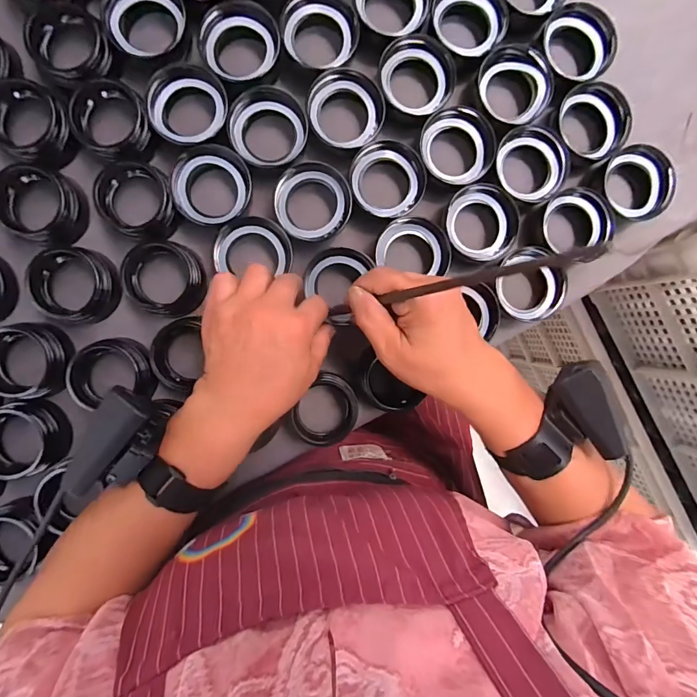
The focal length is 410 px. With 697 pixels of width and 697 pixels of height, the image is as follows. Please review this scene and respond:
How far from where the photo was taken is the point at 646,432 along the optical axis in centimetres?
73.0

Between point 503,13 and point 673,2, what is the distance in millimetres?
198

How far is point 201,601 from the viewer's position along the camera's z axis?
9.50 inches

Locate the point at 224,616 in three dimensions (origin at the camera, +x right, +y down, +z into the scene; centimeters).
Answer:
(-7.0, 15.1, 23.0)

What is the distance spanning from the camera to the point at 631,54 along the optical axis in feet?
1.362

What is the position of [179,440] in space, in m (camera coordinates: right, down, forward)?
(-0.117, 0.064, 0.283)

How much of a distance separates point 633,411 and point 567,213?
19.19 inches

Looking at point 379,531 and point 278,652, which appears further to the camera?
point 379,531

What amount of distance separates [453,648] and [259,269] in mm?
264

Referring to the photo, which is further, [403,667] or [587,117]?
[587,117]

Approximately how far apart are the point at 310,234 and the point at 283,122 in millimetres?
113

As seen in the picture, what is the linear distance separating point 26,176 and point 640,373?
895 millimetres

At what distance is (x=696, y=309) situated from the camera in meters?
0.554

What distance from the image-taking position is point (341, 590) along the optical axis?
0.774 ft

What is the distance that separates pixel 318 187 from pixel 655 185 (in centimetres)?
31.7

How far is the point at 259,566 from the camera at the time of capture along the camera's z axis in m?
0.254

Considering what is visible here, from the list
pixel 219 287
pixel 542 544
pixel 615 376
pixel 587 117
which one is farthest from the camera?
pixel 615 376

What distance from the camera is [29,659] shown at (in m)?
0.243

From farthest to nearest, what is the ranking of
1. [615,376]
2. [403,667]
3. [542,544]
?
[615,376]
[542,544]
[403,667]

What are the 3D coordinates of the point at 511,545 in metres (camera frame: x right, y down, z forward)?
(0.107, 0.130, 0.272)

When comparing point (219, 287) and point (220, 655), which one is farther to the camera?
point (219, 287)

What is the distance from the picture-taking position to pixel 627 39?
416 mm

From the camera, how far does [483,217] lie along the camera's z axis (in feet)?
1.278
